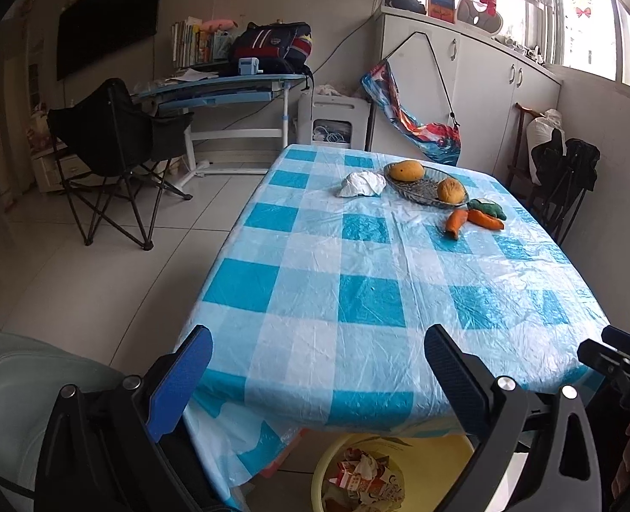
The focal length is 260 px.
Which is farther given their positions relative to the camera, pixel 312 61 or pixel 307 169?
pixel 312 61

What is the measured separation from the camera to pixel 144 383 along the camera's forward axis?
0.064 m

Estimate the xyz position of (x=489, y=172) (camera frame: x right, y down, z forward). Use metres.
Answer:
(1.049, -0.499, 1.274)

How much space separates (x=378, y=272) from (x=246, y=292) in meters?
0.122

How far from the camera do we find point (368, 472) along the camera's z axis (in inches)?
12.13

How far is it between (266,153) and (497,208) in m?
1.445

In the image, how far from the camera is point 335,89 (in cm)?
121.6

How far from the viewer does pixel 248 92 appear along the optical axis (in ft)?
3.058

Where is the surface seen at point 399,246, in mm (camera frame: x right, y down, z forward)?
(93, -10, 278)

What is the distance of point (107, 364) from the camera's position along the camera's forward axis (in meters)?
0.515

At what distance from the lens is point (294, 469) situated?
15.65 inches

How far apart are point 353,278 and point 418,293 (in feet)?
0.202

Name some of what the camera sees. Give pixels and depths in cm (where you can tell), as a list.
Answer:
- glass dish (424, 185)
- crumpled white paper (362, 185): 35.0 cm

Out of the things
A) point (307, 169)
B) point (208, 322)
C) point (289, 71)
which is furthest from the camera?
point (289, 71)

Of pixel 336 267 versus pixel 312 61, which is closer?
pixel 336 267

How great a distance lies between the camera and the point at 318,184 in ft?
1.258

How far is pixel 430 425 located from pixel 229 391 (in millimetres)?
147

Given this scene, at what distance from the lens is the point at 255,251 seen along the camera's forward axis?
0.836ft
